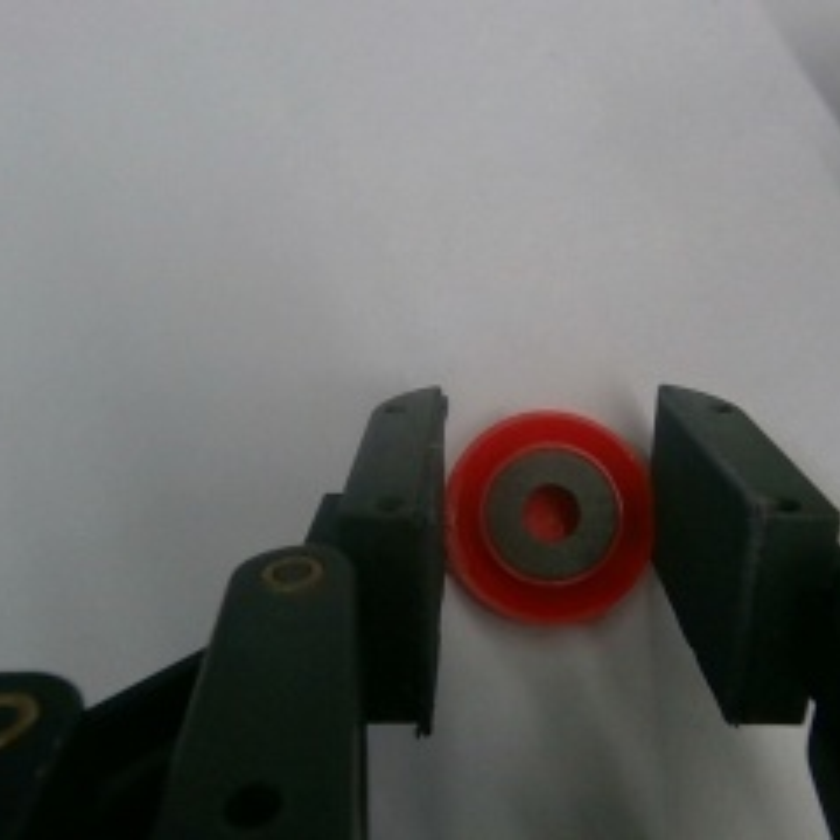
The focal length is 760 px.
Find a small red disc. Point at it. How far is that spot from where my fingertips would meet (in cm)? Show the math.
Where the fingertips would meet: at (538, 463), depth: about 11.2 cm
Small red disc: at (547, 481), depth: about 10.4 cm
Forward = object depth - fingertip depth = 10.4 - 11.2 = -0.8 cm
Right of the fingertips: about 0.1 cm
Down from the fingertips: about 0.2 cm
Straight-line distance = sqrt(forward^2 + right^2 + down^2) = sqrt((-0.8)^2 + 0.1^2 + 0.2^2) = 0.8 cm
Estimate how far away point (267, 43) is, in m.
0.134
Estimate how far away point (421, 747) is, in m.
0.104
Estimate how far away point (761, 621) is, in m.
0.071
